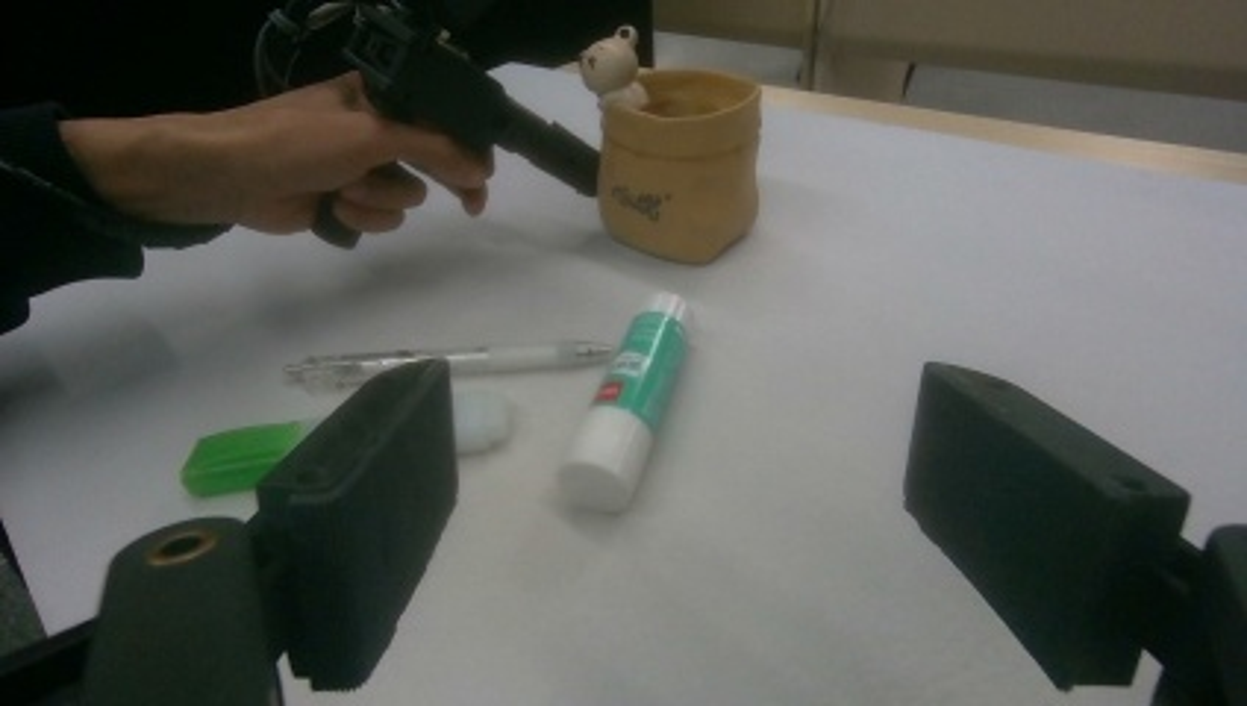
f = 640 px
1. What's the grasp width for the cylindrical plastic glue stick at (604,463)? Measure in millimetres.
24 millimetres
